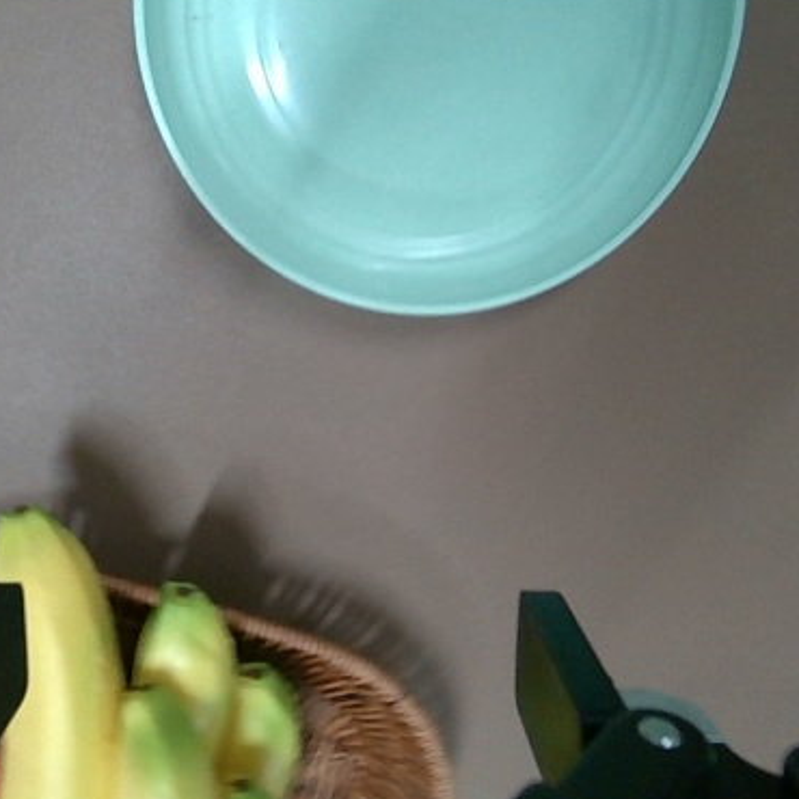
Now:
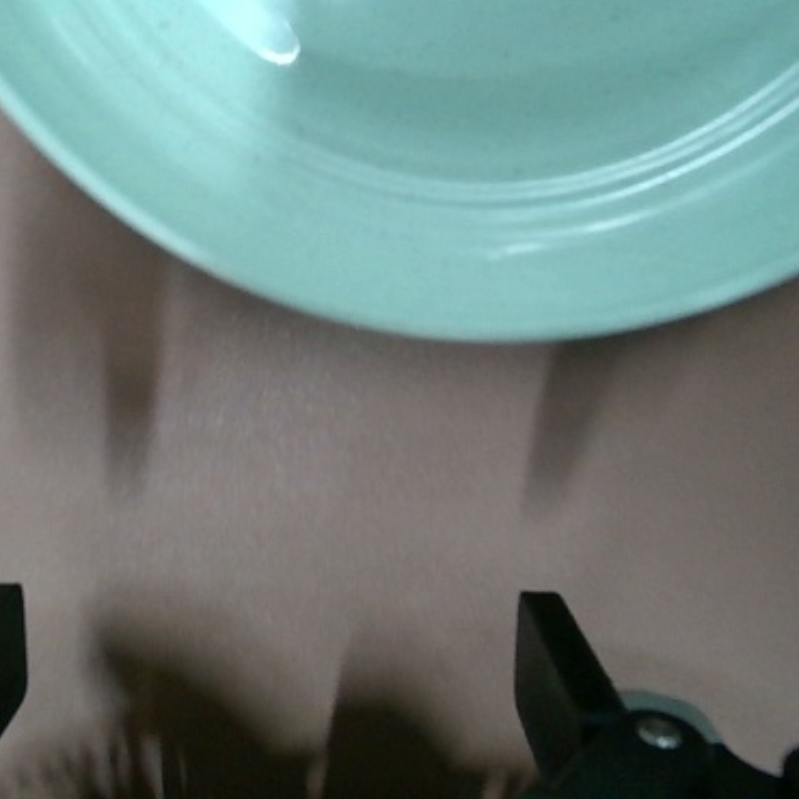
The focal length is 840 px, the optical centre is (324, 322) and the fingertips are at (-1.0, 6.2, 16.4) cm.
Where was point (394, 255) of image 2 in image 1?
[318, 254]
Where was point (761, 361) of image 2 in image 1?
[480, 351]
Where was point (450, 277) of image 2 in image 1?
[342, 270]
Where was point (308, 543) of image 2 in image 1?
[217, 405]
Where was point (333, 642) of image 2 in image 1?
[212, 468]
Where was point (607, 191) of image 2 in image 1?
[419, 250]
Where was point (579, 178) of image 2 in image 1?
[408, 241]
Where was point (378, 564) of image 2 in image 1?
[254, 426]
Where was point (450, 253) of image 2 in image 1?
[343, 261]
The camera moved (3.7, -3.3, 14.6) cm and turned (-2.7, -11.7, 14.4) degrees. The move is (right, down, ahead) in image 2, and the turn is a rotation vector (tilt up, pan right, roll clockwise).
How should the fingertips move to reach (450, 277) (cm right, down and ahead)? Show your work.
Match in image 1: (342, 270)
Lens distortion: small
Without the rotation = (342, 270) rotated by (2.7, 11.7, -14.4) degrees = (496, 204)
Disparity in y = 204 - 277 = -73 px
Pixels from centre = 204 - 322 = -118 px
Depth = (focal length * move down - pixels from centre * move ahead) / disparity = (840 * (-3.3) - (-118) * 14.6) / (-73) = (-2772 - (-1722.8)) / (-73) = -1049.2 / (-73) = 14.4 cm
Right of the camera = (x - centre x) * depth / focal length = (450 - 324) * 14.4 / 840 = 2.2 cm
Down from the camera = (y - centre y) * depth / focal length = (277 - 322) * 14.4 / 840 = -0.8 cm
From the fingertips = (right, down, depth) - fingertips = (2.2, -0.8, 14.4) - (-1.0, 6.2, 16.4) = (3.2, -7.0, -2.0) cm
If I closed now, would that point be between the fingertips? no
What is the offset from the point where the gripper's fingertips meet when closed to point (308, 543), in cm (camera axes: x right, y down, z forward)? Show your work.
Match in image 1: (217, 405)
Lens distortion: small
Without the rotation = (217, 405) rotated by (2.7, 11.7, -14.4) degrees = (406, 368)
Disparity in y = 368 - 543 = -175 px
Pixels from centre = 368 - 322 = 46 px
Depth = (focal length * move down - pixels from centre * move ahead) / disparity = (840 * (-3.3) - 46 * 14.6) / (-175) = (-2772 - 671.6) / (-175) = -3443.6 / (-175) = 19.7 cm
Right of the camera = (x - centre x) * depth / focal length = (308 - 324) * 19.7 / 840 = -0.4 cm
Down from the camera = (y - centre y) * depth / focal length = (543 - 322) * 19.7 / 840 = 5.2 cm
From the fingertips = (right, down, depth) - fingertips = (-0.4, 5.2, 19.7) - (-1.0, 6.2, 16.4) = (0.6, -1.0, 3.3) cm
If I closed now, would that point be between the fingertips? no
